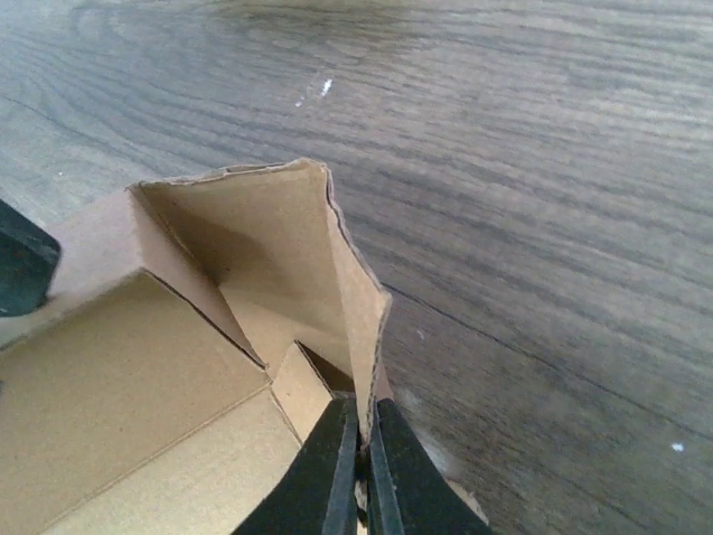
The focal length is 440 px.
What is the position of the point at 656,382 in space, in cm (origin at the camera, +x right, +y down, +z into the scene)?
(9.2, 3.5, 13.3)

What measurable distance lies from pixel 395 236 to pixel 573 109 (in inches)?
3.52

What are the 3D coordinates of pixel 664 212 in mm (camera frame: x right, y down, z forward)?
(107, -19, 151)

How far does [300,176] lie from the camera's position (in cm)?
9.3

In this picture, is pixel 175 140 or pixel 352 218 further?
pixel 175 140

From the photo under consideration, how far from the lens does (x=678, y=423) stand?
12.8 centimetres

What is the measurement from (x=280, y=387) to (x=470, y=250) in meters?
0.09

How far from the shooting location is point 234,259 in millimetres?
117

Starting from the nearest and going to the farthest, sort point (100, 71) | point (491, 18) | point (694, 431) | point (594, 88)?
point (694, 431) → point (594, 88) → point (491, 18) → point (100, 71)

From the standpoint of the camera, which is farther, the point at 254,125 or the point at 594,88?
the point at 254,125

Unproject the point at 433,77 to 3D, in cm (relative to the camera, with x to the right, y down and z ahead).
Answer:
(3.7, -9.1, 20.9)

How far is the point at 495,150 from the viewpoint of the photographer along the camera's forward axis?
183 millimetres

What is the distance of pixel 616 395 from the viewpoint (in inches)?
5.34

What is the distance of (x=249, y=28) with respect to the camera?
10.85 inches

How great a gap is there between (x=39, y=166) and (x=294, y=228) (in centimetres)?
28.8

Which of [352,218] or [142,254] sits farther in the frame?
[352,218]

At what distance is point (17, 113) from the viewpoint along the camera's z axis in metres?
0.34

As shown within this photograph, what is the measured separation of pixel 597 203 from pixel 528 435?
3.43 inches

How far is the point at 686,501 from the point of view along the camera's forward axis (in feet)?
0.40

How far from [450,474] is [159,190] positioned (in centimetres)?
12.3

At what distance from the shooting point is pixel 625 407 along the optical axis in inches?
5.26

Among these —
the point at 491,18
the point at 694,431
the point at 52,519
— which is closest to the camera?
the point at 694,431

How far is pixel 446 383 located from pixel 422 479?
97 mm
